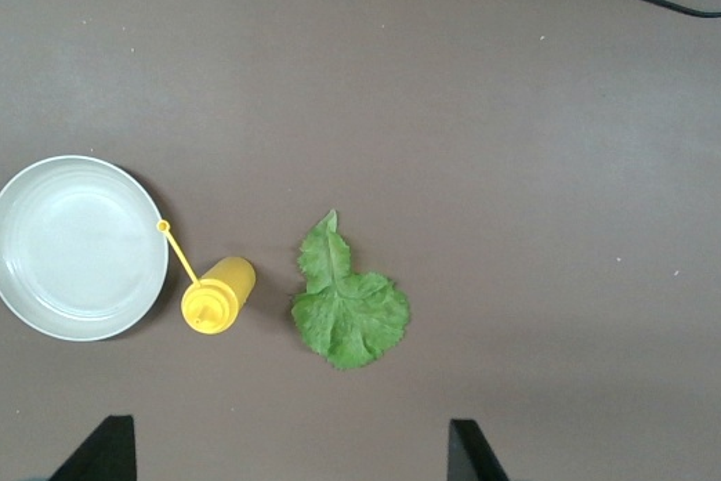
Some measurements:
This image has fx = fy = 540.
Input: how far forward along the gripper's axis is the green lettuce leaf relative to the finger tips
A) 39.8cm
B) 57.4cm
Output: A) 39.8cm
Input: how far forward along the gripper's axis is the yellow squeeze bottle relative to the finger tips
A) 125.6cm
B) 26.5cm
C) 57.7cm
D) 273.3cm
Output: B) 26.5cm
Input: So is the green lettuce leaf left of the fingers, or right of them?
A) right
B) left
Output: A) right
